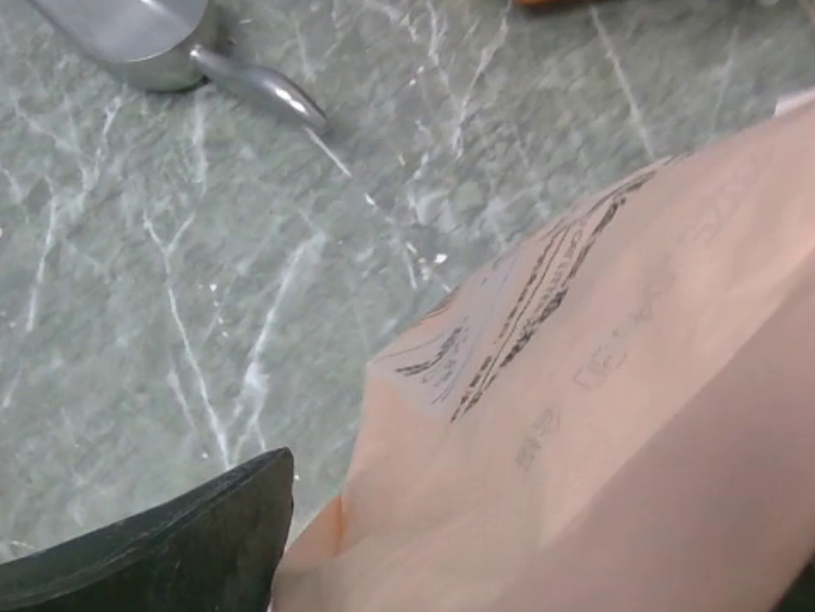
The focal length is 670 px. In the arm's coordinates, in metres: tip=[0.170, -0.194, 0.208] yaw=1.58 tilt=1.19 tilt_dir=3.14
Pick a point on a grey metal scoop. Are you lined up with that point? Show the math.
Grey metal scoop: pixel (152, 29)
Going straight down, the gripper lands at: (483, 544)
Error right in the image ≈ -0.212 m
Error up in the image ≈ 0.303 m
Image right, in the arm's axes = (cos(yaw), sin(yaw)) = (cos(1.58), sin(1.58)) = (-0.009, 1.000)
Image up, in the arm's axes = (-sin(yaw), cos(yaw)) = (-1.000, -0.009)
Move = error right × image right + error up × image up = -0.212 × (-0.009, 1.000) + 0.303 × (-1.000, -0.009) = (-0.301, -0.215) m
Target = tip + move = (0.170, -0.194) + (-0.301, -0.215) = (-0.131, -0.409) m
Length of the move = √((-0.301)² + (-0.215)²) = 0.370 m
Lined up (within 0.02 m)? 0.370 ≥ 0.02, so no
